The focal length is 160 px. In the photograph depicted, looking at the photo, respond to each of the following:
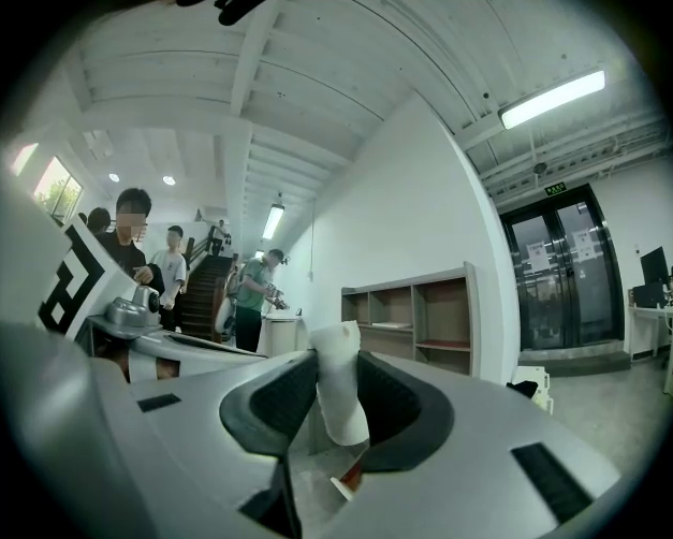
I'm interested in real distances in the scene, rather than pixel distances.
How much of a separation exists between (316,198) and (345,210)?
1085 millimetres

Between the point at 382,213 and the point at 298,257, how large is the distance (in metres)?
1.874

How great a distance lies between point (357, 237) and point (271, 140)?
148.7 cm

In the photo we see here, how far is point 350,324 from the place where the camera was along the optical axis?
112 mm

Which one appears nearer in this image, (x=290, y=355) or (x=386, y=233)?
(x=290, y=355)

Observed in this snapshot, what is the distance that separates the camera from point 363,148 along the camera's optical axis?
4.934 feet

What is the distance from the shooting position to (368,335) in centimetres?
108.9

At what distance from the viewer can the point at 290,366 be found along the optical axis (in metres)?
0.080

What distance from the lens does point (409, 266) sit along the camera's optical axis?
2.965 feet

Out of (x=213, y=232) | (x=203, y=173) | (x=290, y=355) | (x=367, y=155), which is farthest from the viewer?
(x=213, y=232)

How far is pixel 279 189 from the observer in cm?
227.0

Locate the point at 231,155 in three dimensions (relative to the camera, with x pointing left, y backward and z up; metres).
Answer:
(1.159, -1.391, 1.270)

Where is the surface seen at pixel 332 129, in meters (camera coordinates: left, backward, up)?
(0.044, -1.421, 1.497)

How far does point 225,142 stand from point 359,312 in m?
2.094

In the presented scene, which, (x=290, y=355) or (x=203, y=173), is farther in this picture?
(x=203, y=173)

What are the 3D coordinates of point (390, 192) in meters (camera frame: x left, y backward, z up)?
(-0.397, -1.107, 0.569)

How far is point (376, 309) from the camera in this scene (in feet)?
3.189

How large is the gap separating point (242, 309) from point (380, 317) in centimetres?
138.0

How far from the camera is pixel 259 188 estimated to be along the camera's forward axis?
7.216 feet

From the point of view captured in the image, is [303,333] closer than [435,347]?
No

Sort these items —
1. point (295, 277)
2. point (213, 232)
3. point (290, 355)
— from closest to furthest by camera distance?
point (290, 355) → point (295, 277) → point (213, 232)

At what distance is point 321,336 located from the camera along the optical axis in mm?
107

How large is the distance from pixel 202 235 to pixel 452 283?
20.482 feet
